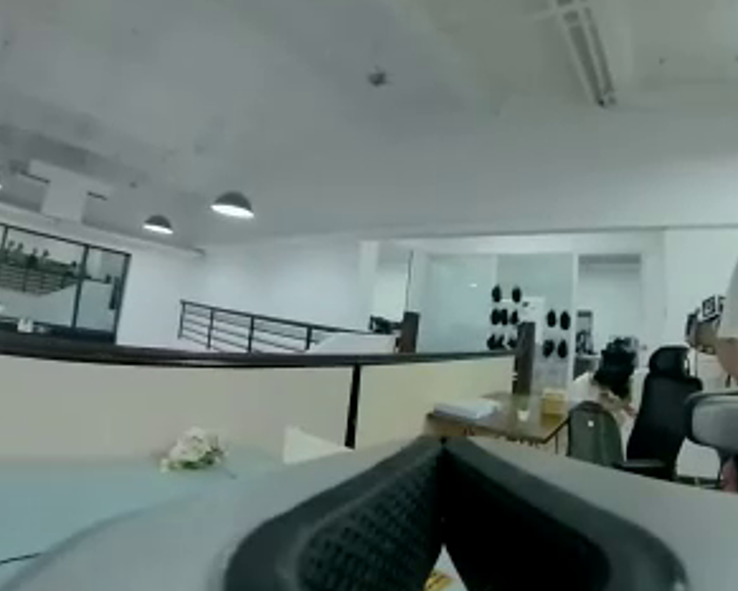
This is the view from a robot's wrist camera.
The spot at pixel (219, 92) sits four hundred eight centimetres from the camera.
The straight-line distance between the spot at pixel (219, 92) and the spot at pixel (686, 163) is five hundred one centimetres.
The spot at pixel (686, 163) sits two hundred forty-nine centimetres from the camera.
